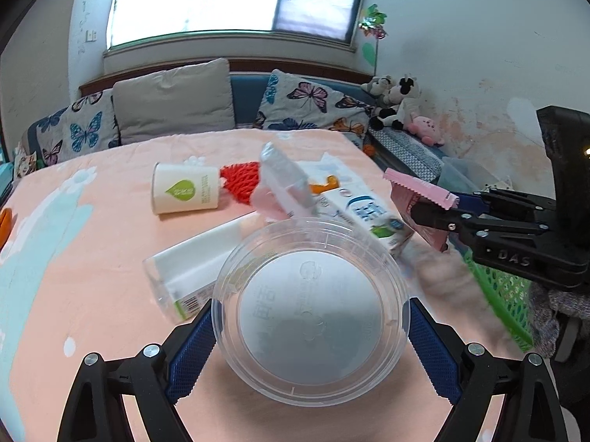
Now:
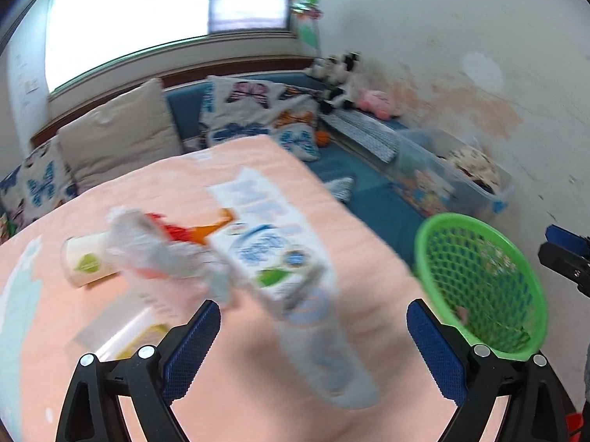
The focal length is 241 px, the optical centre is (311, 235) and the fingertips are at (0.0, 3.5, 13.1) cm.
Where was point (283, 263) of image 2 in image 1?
[389, 225]
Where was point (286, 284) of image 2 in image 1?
[393, 239]
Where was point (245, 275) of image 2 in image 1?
[363, 227]
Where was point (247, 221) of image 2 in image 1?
[350, 190]
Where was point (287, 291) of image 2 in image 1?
[394, 244]
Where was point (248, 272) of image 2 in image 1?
[366, 225]
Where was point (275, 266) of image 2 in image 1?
[384, 225]
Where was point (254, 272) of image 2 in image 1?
[370, 226]
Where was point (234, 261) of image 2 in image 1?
[351, 216]
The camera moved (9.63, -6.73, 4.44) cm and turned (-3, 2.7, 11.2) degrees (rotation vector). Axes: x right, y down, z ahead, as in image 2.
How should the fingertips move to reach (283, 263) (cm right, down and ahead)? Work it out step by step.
Match in image 1: (389, 225)
Lens distortion: small
Corrected for the turn = (389, 225) rotated by (3, -2.7, -11.2) degrees = (372, 199)
Parallax in x = 372 − 283 = 89 px
Pixels from centre = 372 − 311 = 61 px
Depth = (focal length × move right − pixels from centre × move ahead) ÷ parallax = (241 × 9.63 − 61 × 4.44) ÷ 89 = (2320.83 − 270.84) ÷ 89 = 2049.99 ÷ 89 = 23.0 cm
Right of the camera = (x − centre x) × depth ÷ focal length = (283 − 311) × 23.0 ÷ 241 = -2.7 cm
Down from the camera = (y − centre y) × depth ÷ focal length = (263 − 235) × 23.0 ÷ 241 = 2.7 cm
From the fingertips = (right, down, depth) − fingertips = (-2.7, 2.7, 23.0) − (0.0, 3.5, 13.1) = (-2.7, -0.8, 9.9) cm
Between the fingers? no
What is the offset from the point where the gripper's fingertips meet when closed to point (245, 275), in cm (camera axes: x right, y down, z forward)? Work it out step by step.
Match in image 1: (363, 227)
Lens distortion: small
Corrected for the turn = (363, 227) rotated by (3, -2.7, -11.2) degrees = (348, 206)
Parallax in x = 348 − 245 = 103 px
Pixels from centre = 348 − 311 = 37 px
Depth = (focal length × move right − pixels from centre × move ahead) ÷ parallax = (241 × 9.63 − 37 × 4.44) ÷ 103 = (2320.83 − 164.28) ÷ 103 = 2156.55 ÷ 103 = 20.9 cm
Right of the camera ≈ -6.0 cm
Down from the camera ≈ 3.6 cm
From the fingertips = (right, down, depth) − fingertips = (-6.0, 3.6, 20.9) − (0.0, 3.5, 13.1) = (-6.0, 0.1, 7.8) cm
Between the fingers? no
